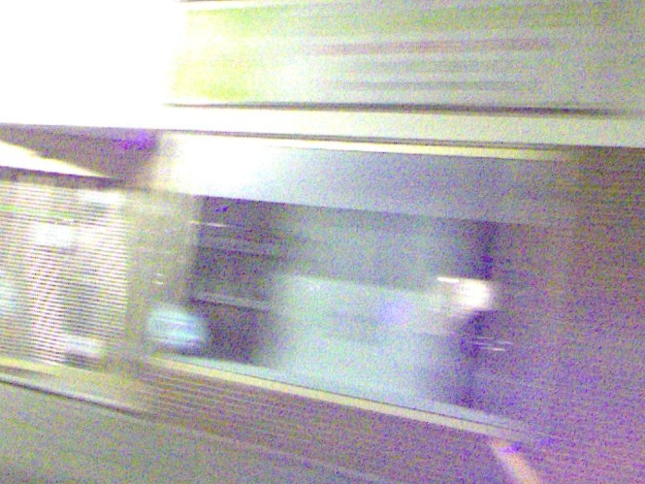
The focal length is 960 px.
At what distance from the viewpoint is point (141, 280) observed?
32.2ft

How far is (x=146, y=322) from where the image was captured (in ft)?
32.8

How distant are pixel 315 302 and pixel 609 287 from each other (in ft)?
8.97

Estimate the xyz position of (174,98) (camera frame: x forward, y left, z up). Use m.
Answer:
(8.53, 1.34, 1.24)

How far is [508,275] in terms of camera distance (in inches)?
492

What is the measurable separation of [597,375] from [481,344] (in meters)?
4.32

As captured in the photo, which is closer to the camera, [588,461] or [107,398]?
[588,461]

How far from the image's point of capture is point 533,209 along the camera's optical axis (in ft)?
22.8

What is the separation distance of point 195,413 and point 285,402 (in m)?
0.89

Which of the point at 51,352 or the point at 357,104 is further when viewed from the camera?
the point at 51,352

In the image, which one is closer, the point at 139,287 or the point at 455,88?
the point at 455,88

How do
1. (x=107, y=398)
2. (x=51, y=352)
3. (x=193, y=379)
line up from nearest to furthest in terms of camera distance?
(x=193, y=379)
(x=107, y=398)
(x=51, y=352)

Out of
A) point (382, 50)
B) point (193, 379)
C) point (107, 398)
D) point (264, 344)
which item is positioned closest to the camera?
point (382, 50)

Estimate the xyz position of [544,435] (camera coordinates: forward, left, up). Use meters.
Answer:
(6.70, -1.53, -1.29)

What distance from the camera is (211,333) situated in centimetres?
1105

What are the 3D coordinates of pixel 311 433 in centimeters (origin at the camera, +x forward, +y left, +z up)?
(752, 9, -145)

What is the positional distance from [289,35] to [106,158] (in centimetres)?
266

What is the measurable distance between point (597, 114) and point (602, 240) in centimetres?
83

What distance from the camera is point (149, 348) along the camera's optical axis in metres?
10.1

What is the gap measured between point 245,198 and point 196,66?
1.25 m

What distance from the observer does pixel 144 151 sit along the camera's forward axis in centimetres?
952

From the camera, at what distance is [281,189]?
800 cm

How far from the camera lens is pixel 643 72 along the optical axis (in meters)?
6.72
